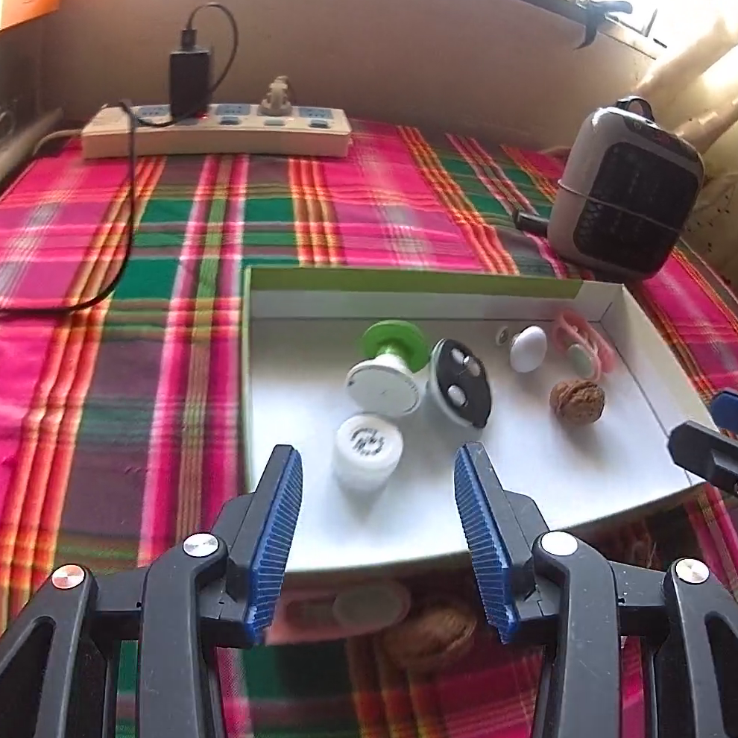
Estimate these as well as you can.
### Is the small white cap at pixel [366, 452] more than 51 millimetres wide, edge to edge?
no

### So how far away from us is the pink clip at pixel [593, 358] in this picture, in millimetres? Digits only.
244

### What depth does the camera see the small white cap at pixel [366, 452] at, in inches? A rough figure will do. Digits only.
7

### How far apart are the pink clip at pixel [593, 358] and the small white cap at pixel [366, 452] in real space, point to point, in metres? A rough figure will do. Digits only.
0.15

